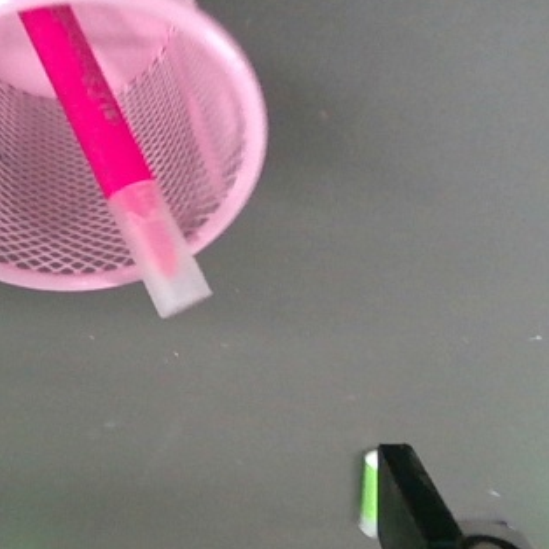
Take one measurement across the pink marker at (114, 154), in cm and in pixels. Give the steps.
Physical span ≈ 1.3 cm
Edge pixels: (92, 166), (137, 143)
Apparent span = √((137 − 92)² + (166 − 143)²) = 51 px
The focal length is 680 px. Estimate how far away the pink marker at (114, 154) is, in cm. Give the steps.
Distance from the camera = focal length × physical span ÷ apparent span = 680 × 1.3 ÷ 51 = 17.3 cm
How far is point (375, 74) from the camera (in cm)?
27.3
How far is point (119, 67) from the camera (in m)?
0.239
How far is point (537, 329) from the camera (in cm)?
43.6
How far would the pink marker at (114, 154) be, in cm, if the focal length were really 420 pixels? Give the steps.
Distance from the camera = focal length × physical span ÷ apparent span = 420 × 1.3 ÷ 51 = 10.7 cm
